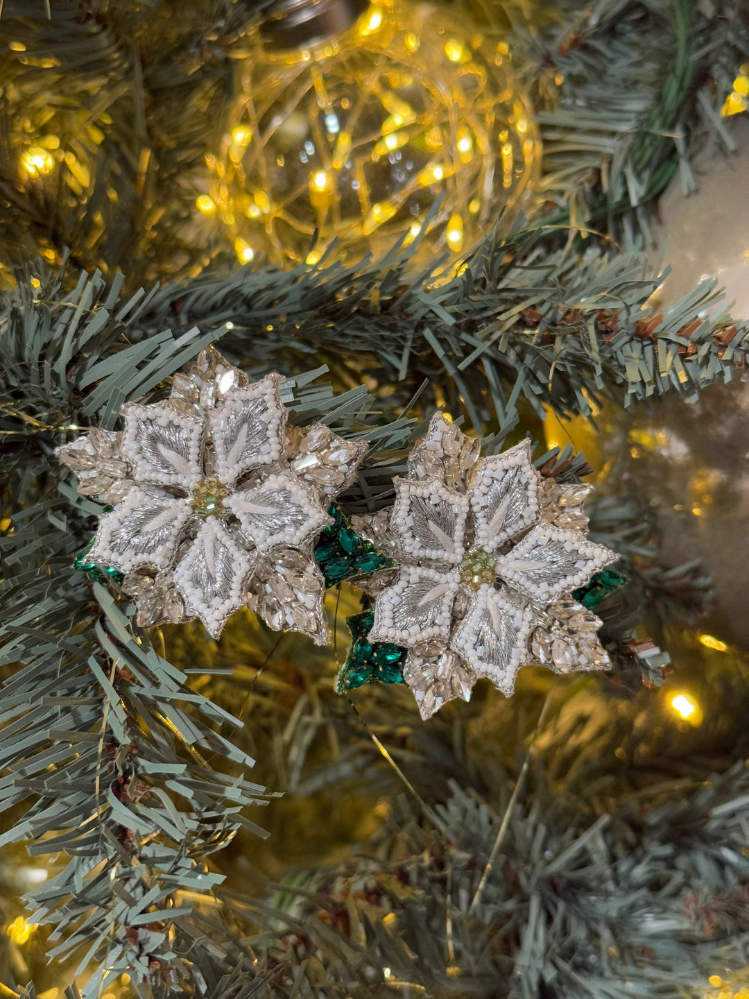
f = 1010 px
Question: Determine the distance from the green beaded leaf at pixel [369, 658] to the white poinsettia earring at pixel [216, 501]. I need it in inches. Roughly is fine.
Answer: Around 2 inches.

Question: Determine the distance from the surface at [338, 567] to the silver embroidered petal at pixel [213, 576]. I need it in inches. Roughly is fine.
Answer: Around 1 inch.

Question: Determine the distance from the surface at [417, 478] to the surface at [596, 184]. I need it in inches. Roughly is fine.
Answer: Around 5 inches.

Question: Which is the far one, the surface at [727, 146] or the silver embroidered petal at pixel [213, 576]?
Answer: The surface at [727, 146].

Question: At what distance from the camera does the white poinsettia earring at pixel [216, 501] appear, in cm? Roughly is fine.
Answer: Around 18 centimetres.

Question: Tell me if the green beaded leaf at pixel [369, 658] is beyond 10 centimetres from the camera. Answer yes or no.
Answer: Yes.

